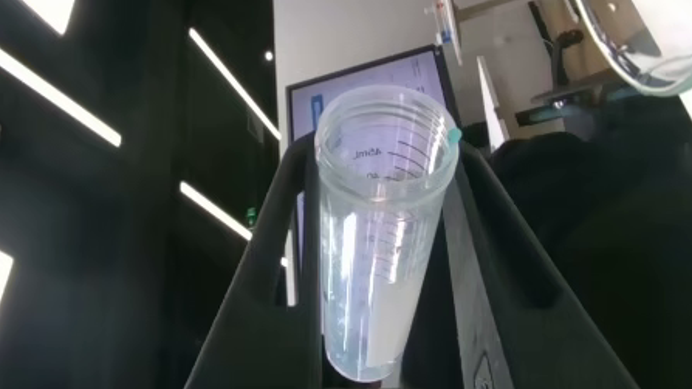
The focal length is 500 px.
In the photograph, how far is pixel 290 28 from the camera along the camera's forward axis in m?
4.100

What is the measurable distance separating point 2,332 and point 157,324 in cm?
119.8

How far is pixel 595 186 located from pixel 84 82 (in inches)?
177.40

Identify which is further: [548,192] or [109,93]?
[109,93]

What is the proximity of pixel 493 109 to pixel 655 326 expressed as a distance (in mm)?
1010

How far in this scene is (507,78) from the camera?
3546 mm

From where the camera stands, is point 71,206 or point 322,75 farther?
point 71,206

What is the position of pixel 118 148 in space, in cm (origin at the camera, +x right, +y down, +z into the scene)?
(-202.3, -41.5, 437.9)

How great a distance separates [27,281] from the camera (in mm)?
3587

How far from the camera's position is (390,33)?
3768 mm

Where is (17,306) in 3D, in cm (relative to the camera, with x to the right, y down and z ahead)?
(-233.2, 79.1, 351.4)

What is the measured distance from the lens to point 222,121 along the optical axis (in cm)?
554.2

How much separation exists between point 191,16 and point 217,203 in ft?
6.976

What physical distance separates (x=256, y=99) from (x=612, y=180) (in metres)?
5.740

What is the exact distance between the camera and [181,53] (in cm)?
521.5

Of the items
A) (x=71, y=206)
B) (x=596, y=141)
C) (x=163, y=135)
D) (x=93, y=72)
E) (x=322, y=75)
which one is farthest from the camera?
(x=163, y=135)

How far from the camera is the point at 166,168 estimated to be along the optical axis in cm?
476.3

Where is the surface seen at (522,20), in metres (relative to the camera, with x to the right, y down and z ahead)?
(1.313, -1.293, 3.685)

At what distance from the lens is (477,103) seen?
11.552 ft

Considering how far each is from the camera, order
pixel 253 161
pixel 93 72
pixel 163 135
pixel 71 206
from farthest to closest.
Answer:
pixel 253 161 > pixel 163 135 > pixel 93 72 > pixel 71 206

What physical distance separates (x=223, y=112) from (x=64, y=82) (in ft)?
5.855

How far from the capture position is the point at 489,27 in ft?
12.323

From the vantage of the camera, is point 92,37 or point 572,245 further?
point 92,37
